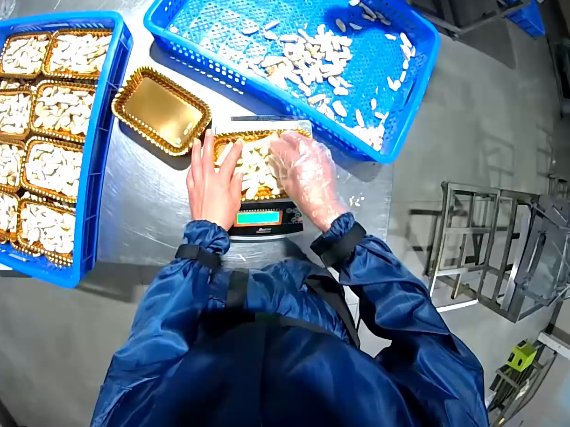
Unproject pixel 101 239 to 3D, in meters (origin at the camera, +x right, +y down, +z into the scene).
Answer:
(-0.424, 0.067, 0.571)

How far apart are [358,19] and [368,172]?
1.282 ft

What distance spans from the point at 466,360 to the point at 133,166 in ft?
2.184

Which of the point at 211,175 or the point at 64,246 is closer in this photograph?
the point at 211,175

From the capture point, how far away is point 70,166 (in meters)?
0.475

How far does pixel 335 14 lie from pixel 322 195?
48.6 cm

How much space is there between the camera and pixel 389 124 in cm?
62.8

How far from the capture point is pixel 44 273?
0.478 metres

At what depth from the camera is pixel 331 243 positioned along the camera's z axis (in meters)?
0.431

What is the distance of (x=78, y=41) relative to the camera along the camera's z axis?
0.420 meters

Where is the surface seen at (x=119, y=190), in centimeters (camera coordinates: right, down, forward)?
(-35.7, -4.7, 54.8)

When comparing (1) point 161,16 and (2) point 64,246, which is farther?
(2) point 64,246

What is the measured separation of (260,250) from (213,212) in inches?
9.87

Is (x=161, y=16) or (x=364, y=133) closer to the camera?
(x=161, y=16)

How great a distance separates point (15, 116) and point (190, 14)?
1.573ft

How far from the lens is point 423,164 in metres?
1.563

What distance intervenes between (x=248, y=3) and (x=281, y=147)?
15.14 inches

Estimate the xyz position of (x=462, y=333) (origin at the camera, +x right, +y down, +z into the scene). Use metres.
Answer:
(1.487, 0.974, 1.873)

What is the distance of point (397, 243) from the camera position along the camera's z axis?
157.9cm

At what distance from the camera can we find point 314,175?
0.426m

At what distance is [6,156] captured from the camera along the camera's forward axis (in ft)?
1.376
